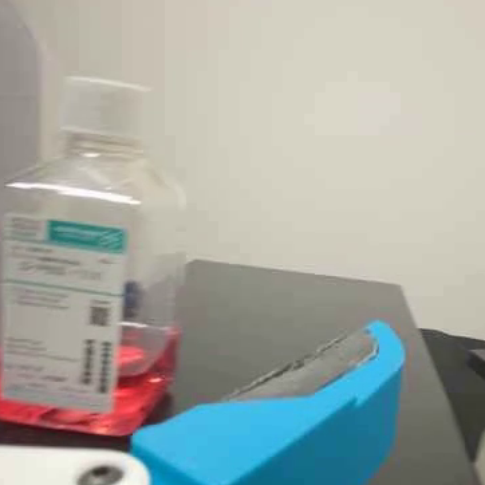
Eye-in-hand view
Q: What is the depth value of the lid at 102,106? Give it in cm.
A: about 26.9 cm
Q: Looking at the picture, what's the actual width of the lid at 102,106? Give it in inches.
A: about 1.0 in
